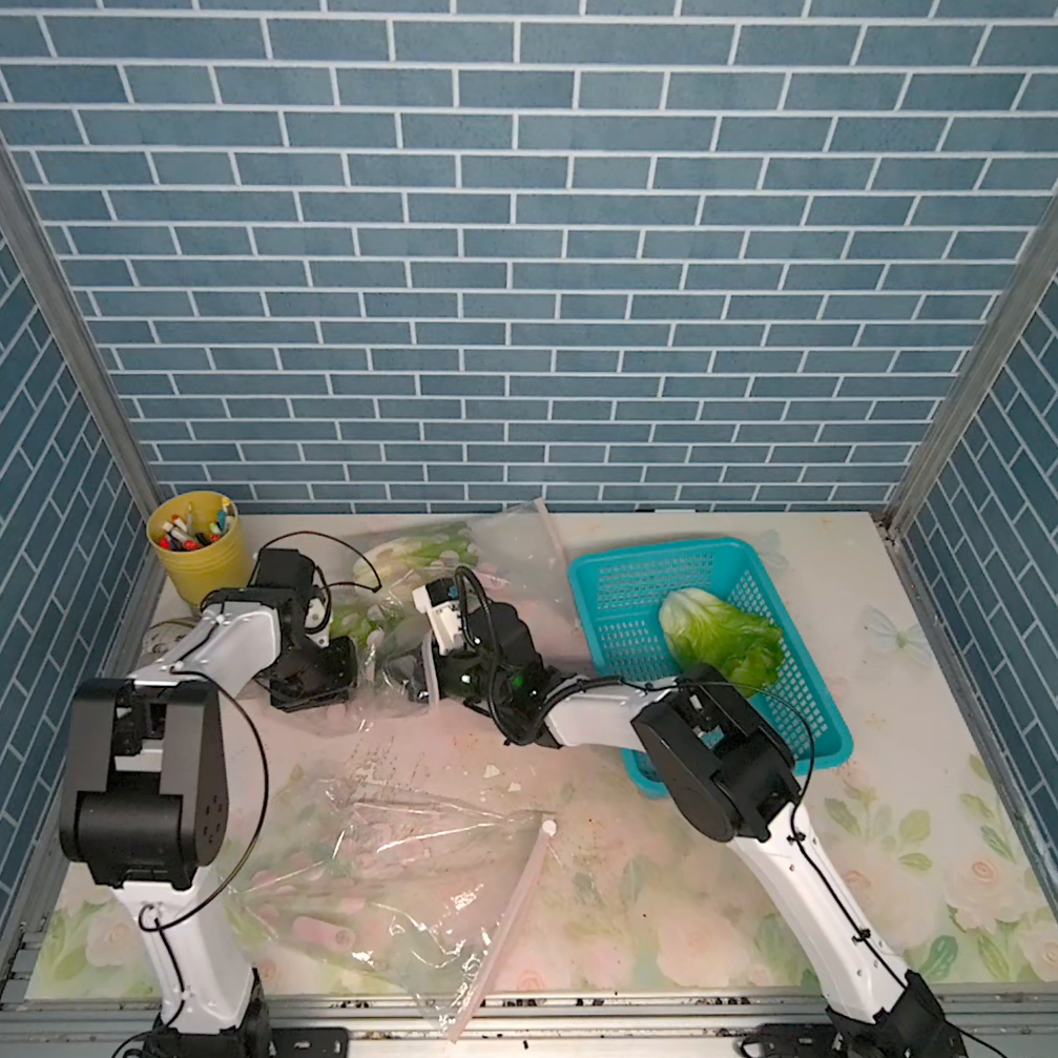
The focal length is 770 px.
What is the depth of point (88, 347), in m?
1.02
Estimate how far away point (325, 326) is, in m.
1.01
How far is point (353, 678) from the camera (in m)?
0.87
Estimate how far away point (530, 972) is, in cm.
81.5
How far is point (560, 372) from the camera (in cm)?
106.6
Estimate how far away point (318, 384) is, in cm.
108.2
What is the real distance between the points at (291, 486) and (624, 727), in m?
0.76
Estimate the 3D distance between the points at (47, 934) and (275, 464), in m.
0.68
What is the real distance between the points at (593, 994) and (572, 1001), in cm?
2.4
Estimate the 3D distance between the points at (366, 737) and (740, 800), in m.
0.51
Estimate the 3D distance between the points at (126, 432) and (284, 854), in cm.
65.4
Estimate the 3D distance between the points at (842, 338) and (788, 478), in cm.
25.1
